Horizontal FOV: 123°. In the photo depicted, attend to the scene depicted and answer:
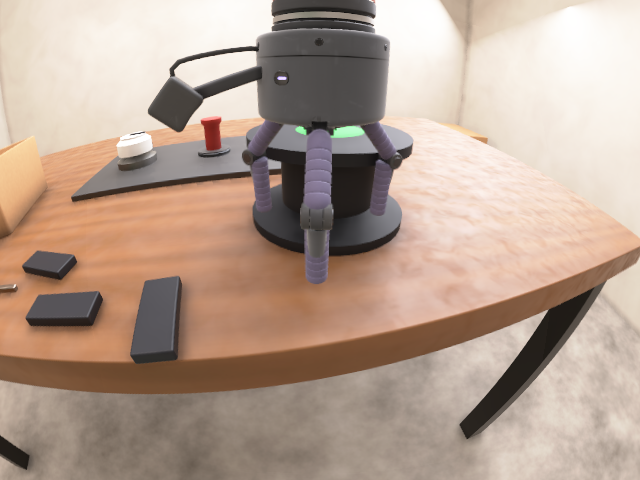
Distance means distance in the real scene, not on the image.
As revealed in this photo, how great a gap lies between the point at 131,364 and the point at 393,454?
95.4 centimetres

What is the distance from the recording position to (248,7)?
5.967 ft

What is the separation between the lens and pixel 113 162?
55.1 centimetres

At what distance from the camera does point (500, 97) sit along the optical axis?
6.860 ft

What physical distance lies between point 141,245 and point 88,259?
0.071 metres

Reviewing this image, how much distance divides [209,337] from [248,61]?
97.17 inches

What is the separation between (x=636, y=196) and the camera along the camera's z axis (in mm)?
1049

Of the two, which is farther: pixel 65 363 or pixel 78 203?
pixel 78 203

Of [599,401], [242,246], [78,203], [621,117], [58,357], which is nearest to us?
[58,357]

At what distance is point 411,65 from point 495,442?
284.7 centimetres

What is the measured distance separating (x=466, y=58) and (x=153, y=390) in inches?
131.75

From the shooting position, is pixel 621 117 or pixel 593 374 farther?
pixel 621 117

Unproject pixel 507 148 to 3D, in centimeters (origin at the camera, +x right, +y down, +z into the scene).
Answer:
(163.6, -79.8, 215.7)

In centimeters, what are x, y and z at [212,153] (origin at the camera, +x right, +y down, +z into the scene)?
(-20.7, -16.6, 53.0)

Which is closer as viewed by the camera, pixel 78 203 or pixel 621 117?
pixel 78 203

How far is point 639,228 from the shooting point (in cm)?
104.9

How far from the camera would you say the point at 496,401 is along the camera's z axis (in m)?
0.682

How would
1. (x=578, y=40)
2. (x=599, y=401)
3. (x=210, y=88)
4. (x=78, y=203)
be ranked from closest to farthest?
(x=210, y=88), (x=78, y=203), (x=599, y=401), (x=578, y=40)

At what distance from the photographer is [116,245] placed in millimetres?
299

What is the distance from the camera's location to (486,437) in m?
0.796

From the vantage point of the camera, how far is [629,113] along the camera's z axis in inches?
38.29

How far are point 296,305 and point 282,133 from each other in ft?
0.582

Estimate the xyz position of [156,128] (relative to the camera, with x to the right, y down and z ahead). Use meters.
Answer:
(-1.410, -0.962, 2.177)
